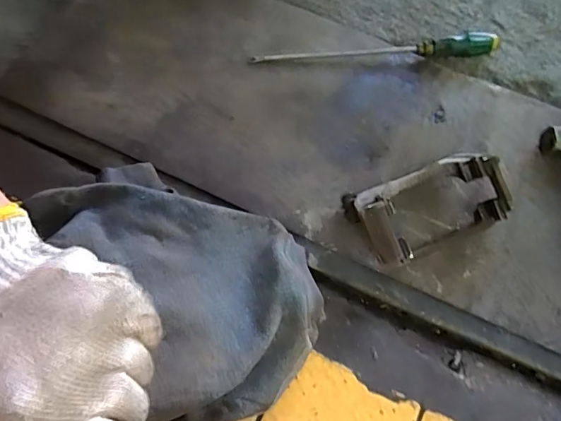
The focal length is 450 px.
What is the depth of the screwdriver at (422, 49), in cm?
68.6
